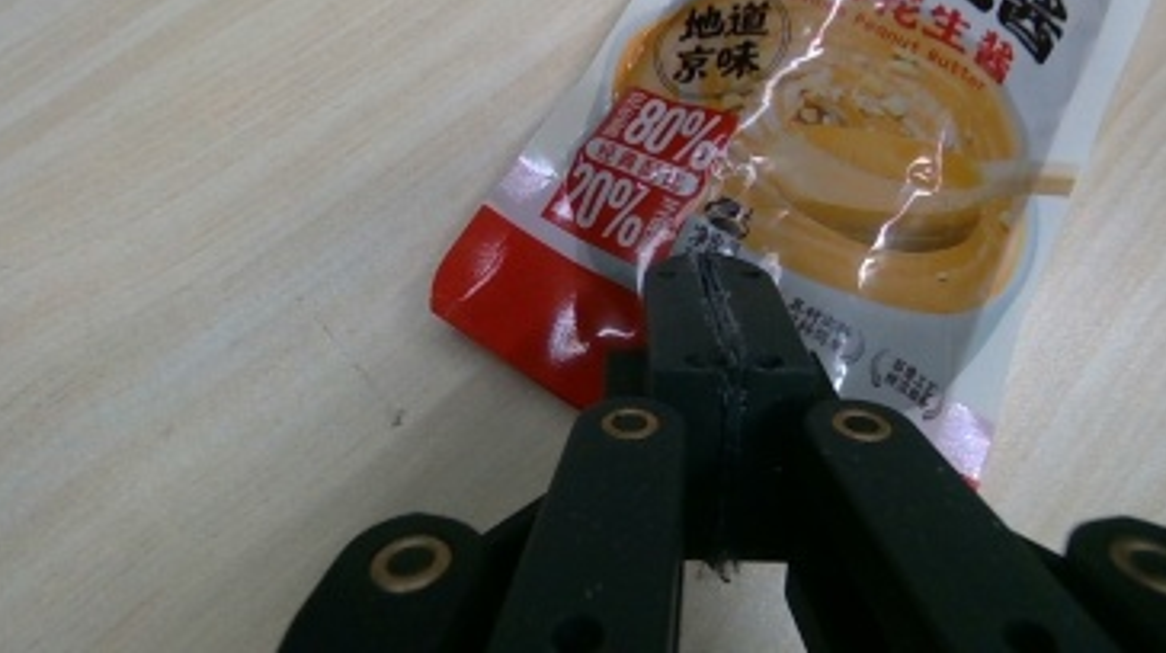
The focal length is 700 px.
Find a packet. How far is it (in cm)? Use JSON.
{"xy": [828, 116], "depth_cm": 11.5}
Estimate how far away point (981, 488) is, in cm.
12.0
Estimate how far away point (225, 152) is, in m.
0.125
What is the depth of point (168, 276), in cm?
11.8
